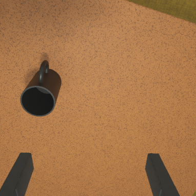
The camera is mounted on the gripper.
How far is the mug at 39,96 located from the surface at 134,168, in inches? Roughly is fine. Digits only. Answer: 16
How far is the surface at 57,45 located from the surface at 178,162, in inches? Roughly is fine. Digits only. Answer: 21
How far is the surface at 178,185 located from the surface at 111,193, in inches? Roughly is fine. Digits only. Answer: 10
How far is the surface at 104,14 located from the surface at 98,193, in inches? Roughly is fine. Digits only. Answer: 23
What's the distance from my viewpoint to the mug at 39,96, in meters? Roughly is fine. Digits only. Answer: 0.48
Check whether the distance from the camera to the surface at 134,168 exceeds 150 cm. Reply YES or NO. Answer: NO.
